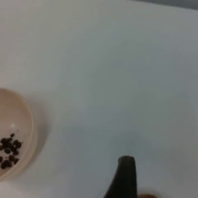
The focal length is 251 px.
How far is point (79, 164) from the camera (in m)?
0.400
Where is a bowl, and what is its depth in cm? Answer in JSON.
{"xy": [0, 119], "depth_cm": 43.6}
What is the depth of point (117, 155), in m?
0.399
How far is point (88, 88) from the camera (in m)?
0.458
